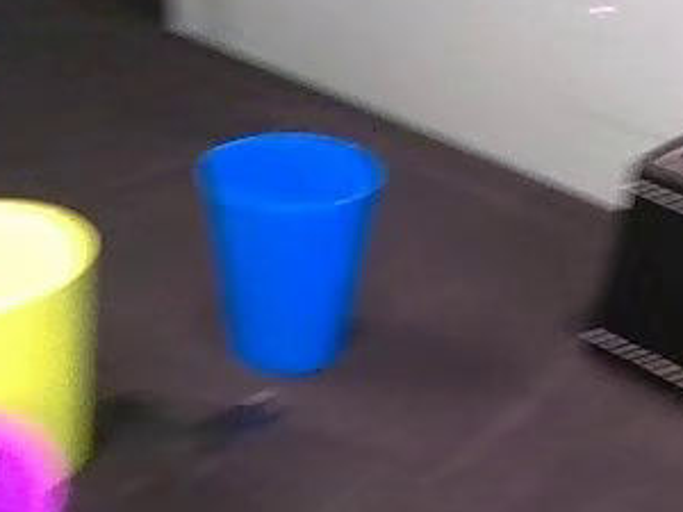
depth from camera for point (192, 367)
Give it in inches. Roughly is fine. Answer in a sentence. -> Looking through the camera, point (192, 367) is about 15 in away.
Estimate depth: point (533, 208). Give it in inches. Roughly is fine. Answer in a sentence. -> From the viewpoint of this photo, point (533, 208) is 21 in away.
Based on this photo, what's the distance between point (192, 367) and point (513, 249) in inches? Roughly is fine. Tell me briefly. -> Straight-line distance, point (192, 367) to point (513, 249): 8 in.
